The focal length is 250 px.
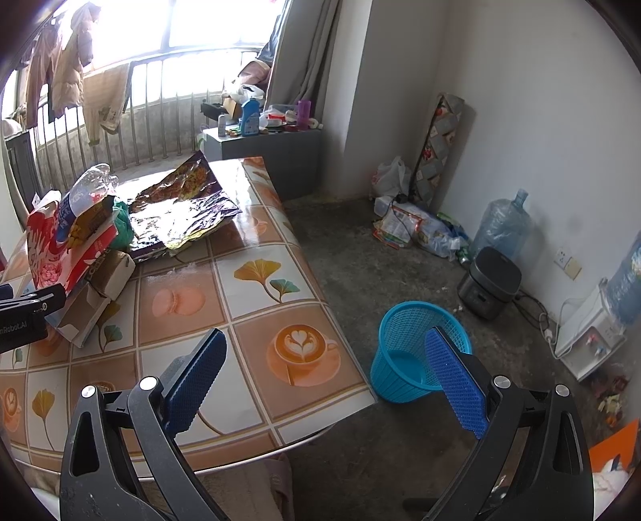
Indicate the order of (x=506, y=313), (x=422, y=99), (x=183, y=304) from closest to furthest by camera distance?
1. (x=183, y=304)
2. (x=506, y=313)
3. (x=422, y=99)

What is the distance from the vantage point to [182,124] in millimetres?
1684

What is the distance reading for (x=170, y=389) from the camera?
6.1cm

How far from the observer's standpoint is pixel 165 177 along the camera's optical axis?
1.142ft

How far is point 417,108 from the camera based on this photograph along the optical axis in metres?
1.22

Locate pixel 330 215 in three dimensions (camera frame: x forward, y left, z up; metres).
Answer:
(1.268, -0.013, 0.250)

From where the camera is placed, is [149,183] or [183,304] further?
[149,183]

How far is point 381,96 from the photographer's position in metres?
1.08

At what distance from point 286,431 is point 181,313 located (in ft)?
0.47

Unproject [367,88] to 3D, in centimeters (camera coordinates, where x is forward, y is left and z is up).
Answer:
(101.1, -19.9, 88.9)

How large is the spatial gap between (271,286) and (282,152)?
1.05 m

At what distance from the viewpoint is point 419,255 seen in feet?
3.68

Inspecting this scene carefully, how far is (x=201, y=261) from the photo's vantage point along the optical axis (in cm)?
25.8

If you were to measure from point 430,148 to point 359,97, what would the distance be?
0.50m

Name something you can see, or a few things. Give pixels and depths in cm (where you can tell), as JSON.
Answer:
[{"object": "blue mesh basket", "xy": [405, 353]}, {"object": "worktop", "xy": [257, 289], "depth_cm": 24.0}, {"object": "rice cooker", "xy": [491, 283], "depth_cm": 76.2}]

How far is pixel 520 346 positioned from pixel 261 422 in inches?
42.90

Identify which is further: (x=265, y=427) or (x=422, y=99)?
(x=422, y=99)

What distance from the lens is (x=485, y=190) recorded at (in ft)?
3.74
